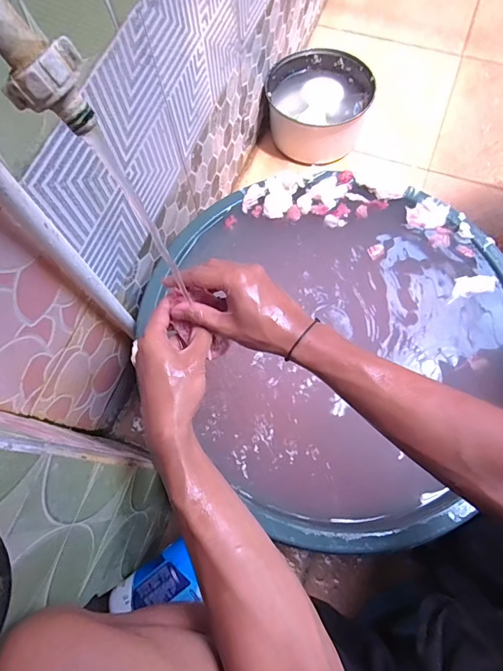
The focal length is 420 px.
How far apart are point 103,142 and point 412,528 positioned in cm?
55.9

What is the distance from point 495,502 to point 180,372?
0.924ft

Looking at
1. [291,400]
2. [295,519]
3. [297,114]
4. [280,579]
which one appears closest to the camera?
[280,579]

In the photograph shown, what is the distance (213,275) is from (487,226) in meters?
0.697

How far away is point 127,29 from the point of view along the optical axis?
447mm

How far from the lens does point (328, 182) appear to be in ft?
2.205

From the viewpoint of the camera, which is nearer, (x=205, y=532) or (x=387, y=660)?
(x=205, y=532)

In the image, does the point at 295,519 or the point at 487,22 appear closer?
the point at 295,519

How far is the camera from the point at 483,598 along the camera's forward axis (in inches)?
16.09

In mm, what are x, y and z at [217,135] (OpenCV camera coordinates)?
(-61, -358, 759)

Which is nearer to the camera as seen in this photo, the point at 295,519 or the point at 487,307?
the point at 295,519

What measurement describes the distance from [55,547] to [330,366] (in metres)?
0.283

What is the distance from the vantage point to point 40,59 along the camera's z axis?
0.614 feet

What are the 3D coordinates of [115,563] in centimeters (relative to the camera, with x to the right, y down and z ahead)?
(-17.2, 28.8, 53.3)

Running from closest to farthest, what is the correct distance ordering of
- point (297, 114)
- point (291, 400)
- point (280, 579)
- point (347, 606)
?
point (280, 579), point (291, 400), point (347, 606), point (297, 114)

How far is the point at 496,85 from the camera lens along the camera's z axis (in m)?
0.996

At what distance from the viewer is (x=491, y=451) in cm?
32.8

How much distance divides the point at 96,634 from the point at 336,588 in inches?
18.59

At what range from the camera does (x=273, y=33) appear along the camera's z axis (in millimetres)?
839

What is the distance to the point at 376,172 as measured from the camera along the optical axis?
0.933m

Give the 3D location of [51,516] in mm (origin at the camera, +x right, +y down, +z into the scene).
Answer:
(-158, 143, 333)

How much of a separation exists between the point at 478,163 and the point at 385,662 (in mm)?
955

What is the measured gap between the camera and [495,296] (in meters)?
0.595
